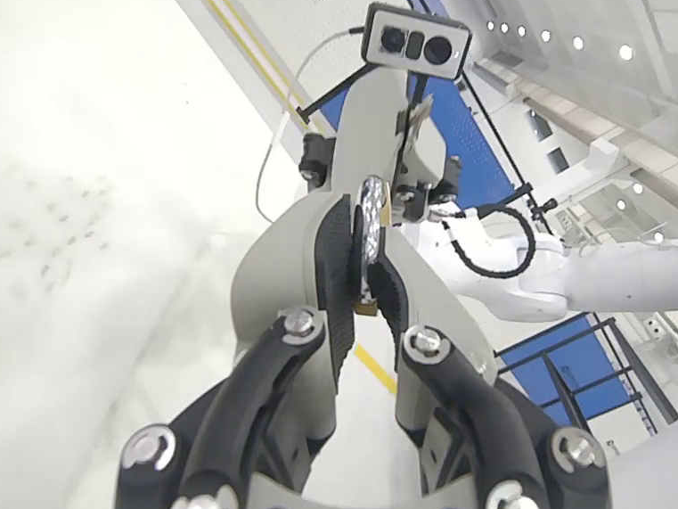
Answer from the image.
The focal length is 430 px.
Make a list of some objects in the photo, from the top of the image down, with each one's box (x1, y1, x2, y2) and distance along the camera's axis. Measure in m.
blue mesh panel: [322, 78, 514, 208]; 3.324 m
blue mesh panel: [502, 318, 628, 423]; 3.193 m

